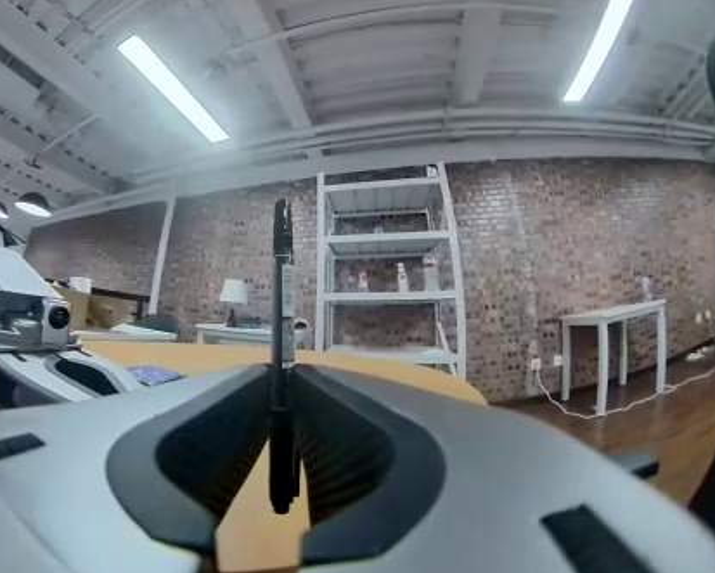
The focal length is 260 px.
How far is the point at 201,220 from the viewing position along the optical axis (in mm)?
2494

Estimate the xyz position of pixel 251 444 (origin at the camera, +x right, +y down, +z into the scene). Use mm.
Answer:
(-37, 63, 92)

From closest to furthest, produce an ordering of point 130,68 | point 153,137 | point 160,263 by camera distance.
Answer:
1. point 130,68
2. point 153,137
3. point 160,263

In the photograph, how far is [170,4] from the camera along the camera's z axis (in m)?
0.781

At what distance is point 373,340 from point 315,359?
1.528 meters

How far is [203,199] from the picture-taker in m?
2.511

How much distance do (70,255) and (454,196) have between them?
5.448 meters

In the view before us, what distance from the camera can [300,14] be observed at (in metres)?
1.166

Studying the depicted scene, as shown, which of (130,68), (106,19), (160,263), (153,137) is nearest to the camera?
(106,19)

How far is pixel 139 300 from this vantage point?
2248 millimetres

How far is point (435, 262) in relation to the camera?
1.864 m

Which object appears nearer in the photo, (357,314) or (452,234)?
(452,234)

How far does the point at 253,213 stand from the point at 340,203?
980 millimetres

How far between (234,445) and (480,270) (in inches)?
96.23

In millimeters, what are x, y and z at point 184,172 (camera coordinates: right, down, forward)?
(-1941, -1262, 2317)

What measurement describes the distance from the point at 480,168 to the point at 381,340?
72.16 inches

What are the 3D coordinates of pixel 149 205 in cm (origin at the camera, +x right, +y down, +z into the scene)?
(-267.8, -97.6, 256.4)

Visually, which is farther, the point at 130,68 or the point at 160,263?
the point at 160,263

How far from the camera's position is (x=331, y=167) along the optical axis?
2.436 metres

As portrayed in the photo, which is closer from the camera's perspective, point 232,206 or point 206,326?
point 206,326

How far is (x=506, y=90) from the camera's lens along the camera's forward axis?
6.712 feet

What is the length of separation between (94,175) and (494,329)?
5216mm

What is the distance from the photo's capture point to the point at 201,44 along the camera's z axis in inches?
46.24
